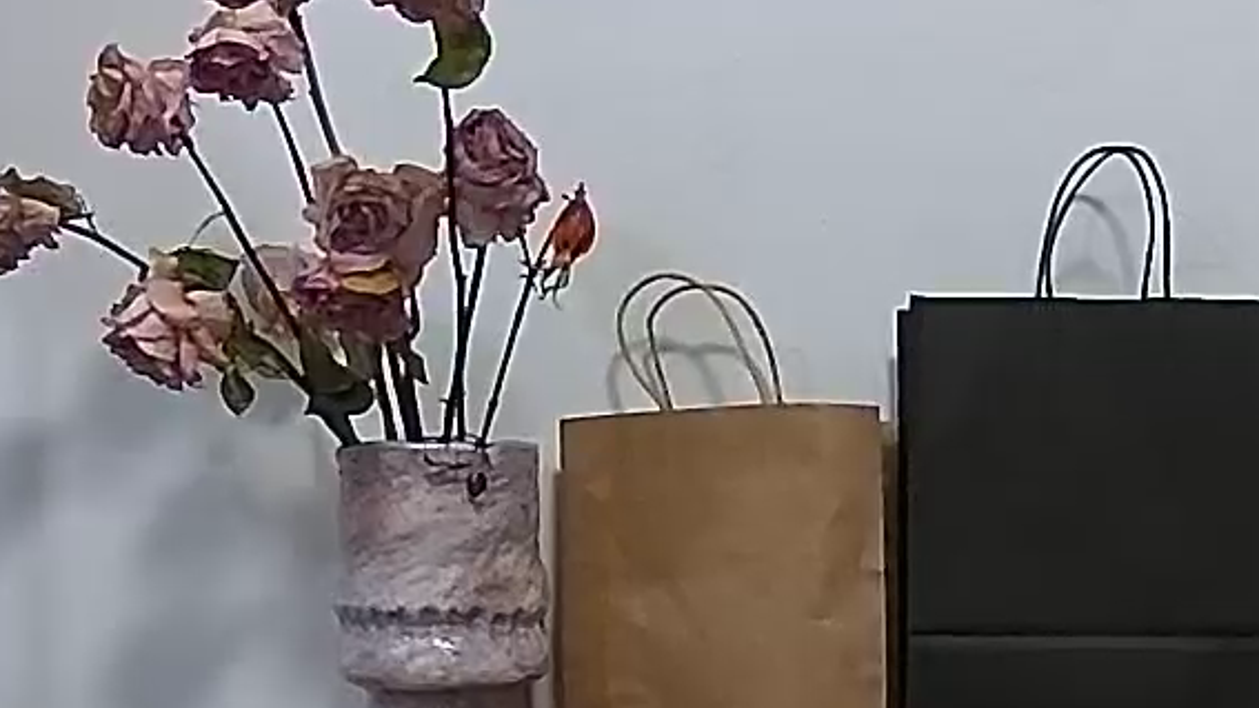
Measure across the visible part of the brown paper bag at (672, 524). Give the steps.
Actual size ≈ 20.8 cm
Edge pixels: (556, 524), (882, 524)
Size in the image = 882 - 556 = 326 px
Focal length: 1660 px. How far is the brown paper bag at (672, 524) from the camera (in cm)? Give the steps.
Depth = focal length × actual size / size in the image = 1660 × 20.8 / 326 = 105.9 cm
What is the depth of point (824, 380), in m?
1.063
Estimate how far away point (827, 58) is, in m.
1.051
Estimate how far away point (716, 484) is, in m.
1.022
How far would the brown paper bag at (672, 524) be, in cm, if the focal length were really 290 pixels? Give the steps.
Depth = focal length × actual size / size in the image = 290 × 20.8 / 326 = 18.5 cm
